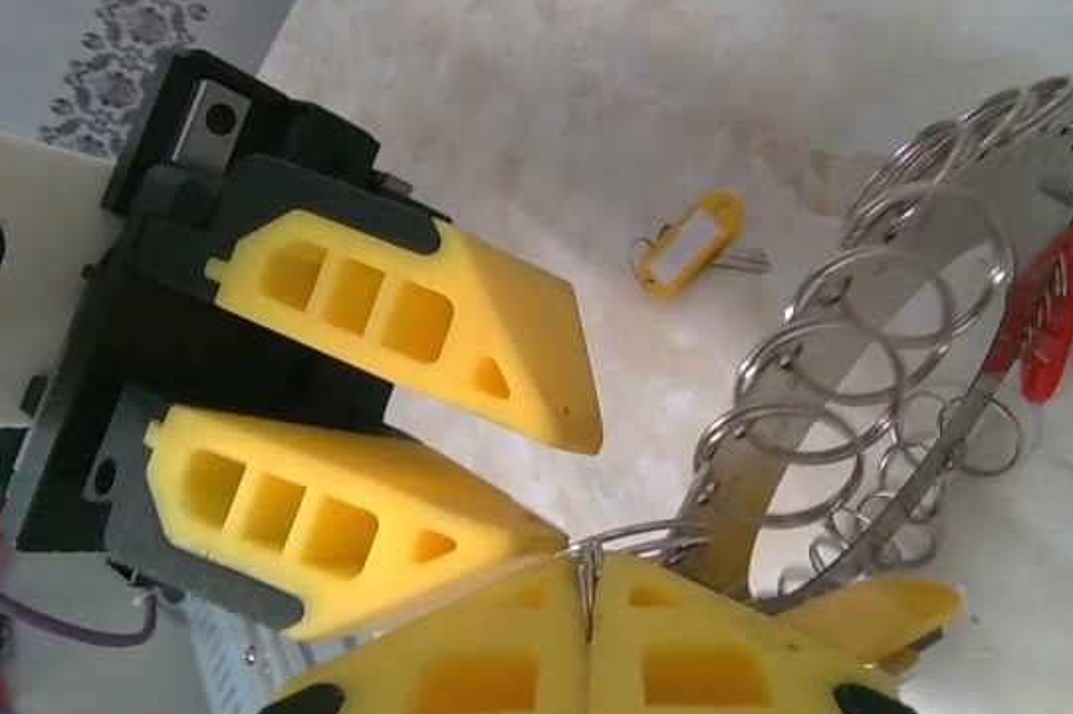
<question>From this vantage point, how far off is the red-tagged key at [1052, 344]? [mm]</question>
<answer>196 mm</answer>
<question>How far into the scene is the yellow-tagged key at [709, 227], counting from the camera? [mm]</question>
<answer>290 mm</answer>
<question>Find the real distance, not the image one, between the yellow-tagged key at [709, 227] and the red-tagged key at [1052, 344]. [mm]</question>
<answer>125 mm</answer>
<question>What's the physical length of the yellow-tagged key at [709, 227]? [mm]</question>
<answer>48 mm</answer>
